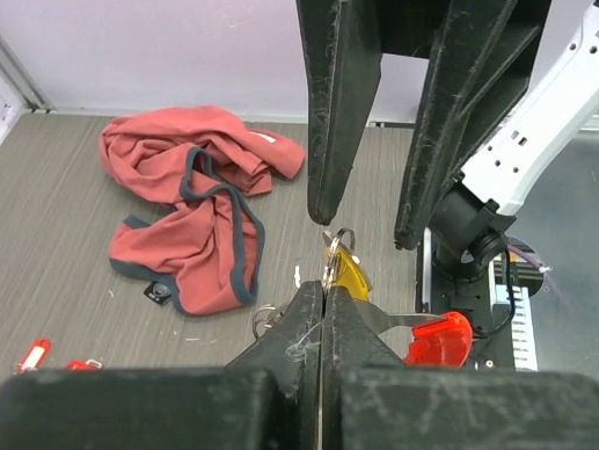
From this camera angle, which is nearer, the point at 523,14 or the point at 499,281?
the point at 523,14

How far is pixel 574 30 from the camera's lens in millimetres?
611

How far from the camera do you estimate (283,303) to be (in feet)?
1.860

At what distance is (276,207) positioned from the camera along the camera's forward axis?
2.147 feet

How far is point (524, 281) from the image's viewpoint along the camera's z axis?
0.539m

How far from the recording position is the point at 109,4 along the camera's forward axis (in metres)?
0.696

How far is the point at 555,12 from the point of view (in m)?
0.596

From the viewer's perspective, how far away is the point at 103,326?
579 millimetres

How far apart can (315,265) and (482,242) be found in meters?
0.221

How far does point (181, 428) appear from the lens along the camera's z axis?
0.106 feet

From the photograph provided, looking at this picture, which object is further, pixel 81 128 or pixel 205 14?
pixel 81 128

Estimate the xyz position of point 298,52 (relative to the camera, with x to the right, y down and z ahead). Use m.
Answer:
(-0.001, -0.264, 0.706)

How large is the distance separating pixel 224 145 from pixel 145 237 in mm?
162

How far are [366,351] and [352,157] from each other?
3.21 inches

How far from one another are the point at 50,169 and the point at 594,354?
81.3cm

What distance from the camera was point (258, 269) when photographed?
1.964 ft

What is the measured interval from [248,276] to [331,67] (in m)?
0.470

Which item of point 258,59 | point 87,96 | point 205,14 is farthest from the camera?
point 87,96

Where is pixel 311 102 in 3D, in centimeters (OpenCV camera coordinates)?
(0.4, -3.5, 13.3)

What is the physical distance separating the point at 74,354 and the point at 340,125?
54.7 centimetres

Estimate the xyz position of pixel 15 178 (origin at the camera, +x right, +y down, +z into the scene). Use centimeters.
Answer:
(-45.3, -7.5, 75.0)

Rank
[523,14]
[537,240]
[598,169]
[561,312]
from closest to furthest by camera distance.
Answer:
[523,14] → [561,312] → [537,240] → [598,169]

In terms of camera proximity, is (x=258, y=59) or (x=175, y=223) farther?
(x=258, y=59)
